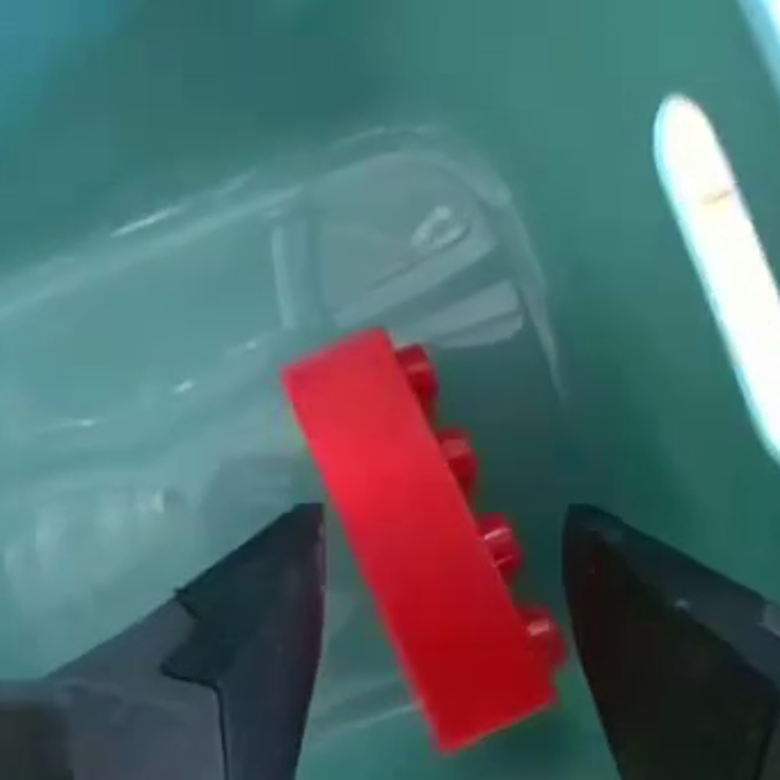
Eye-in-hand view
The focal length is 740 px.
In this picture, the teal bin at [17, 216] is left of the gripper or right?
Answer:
Left, I think.
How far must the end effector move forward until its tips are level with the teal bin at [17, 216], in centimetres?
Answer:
I'd say 4.9 cm.
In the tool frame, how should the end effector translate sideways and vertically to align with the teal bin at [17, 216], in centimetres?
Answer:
Move the gripper 7.8 cm to the left and 4.4 cm up.
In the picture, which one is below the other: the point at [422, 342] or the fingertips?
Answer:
The fingertips appear below the point at [422, 342] in the picture.
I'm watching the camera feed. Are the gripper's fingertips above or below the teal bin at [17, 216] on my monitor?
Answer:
In the picture, the gripper's fingertips are below the teal bin at [17, 216].
